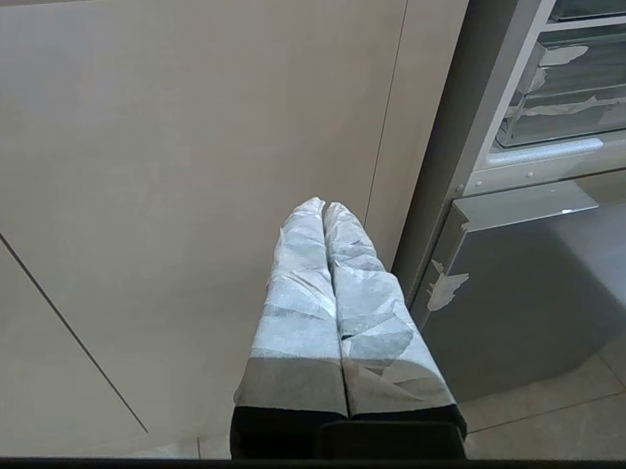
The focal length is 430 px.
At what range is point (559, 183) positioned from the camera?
0.63 m

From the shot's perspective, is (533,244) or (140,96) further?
(533,244)

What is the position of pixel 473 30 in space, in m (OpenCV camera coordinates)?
(0.169, -0.218, 0.476)

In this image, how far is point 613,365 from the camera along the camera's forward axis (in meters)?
1.30

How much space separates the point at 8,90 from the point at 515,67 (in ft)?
1.63

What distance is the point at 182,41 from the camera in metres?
0.36

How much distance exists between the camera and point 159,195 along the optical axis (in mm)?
475

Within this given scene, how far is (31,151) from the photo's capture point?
0.39m

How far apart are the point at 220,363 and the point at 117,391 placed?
198 millimetres

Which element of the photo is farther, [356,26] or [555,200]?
[555,200]

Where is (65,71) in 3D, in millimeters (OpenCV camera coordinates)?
(-210, -138, 352)

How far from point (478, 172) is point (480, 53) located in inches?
6.40

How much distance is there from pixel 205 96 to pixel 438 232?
39.0 centimetres

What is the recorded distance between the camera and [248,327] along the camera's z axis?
0.74 metres

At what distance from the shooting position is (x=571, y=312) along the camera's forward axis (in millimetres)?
881

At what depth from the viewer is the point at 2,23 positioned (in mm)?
314

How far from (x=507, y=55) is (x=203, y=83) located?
0.32 meters

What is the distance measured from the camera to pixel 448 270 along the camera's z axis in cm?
61.6

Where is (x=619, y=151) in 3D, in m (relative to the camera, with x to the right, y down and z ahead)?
(0.434, -0.118, 0.647)

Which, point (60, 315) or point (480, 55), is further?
point (60, 315)

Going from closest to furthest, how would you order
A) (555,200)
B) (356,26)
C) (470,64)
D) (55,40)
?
(55,40) → (356,26) → (470,64) → (555,200)

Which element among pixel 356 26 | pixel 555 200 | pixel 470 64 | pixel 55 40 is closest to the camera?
pixel 55 40

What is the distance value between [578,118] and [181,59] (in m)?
0.52
